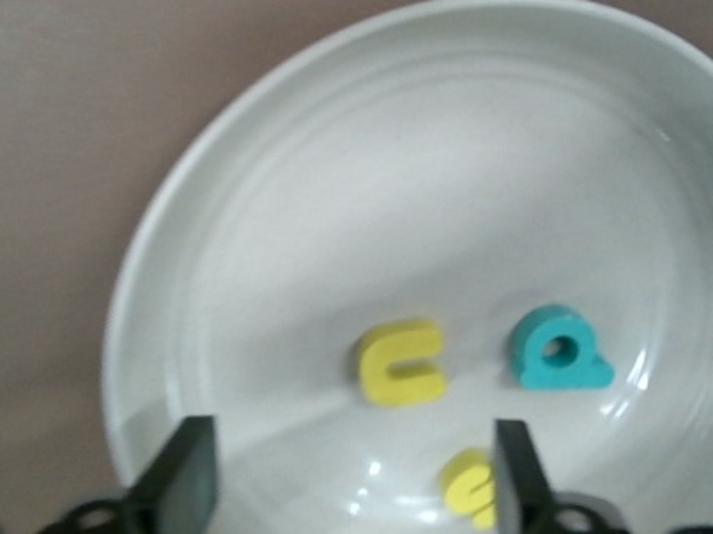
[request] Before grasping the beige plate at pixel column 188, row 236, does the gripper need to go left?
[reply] Yes
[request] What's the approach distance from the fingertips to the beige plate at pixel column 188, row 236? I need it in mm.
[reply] ~15 mm
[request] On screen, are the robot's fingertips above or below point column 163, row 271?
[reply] Below
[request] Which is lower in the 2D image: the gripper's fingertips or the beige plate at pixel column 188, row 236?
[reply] The gripper's fingertips
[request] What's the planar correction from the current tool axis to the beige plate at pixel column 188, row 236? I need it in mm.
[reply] Left 43 mm / up 50 mm
